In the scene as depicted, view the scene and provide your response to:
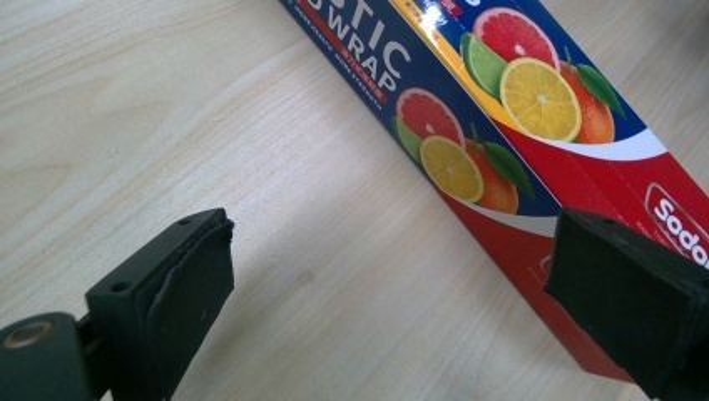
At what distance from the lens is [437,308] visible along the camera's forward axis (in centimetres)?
14.9

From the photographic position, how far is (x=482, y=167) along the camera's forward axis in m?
0.131

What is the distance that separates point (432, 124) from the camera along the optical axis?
5.40 inches

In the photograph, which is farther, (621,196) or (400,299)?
(400,299)

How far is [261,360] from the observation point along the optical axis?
0.129 meters

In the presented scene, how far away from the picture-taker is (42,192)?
124 millimetres

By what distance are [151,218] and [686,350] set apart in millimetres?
148

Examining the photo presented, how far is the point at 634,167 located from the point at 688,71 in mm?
166

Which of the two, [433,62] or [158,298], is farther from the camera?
[433,62]

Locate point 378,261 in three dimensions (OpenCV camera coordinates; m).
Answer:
(0.010, 0.025, 0.147)

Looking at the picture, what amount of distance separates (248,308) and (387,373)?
0.058m

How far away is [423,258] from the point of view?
0.153 meters

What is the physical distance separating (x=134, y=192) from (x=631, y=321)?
0.489ft

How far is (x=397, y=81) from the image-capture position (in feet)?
0.451

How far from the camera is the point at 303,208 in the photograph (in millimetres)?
145

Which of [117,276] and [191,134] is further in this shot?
[191,134]

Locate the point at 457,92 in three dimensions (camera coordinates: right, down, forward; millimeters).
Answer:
(34, -36, 120)

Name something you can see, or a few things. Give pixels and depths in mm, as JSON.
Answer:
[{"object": "box", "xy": [504, 126], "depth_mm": 116}]
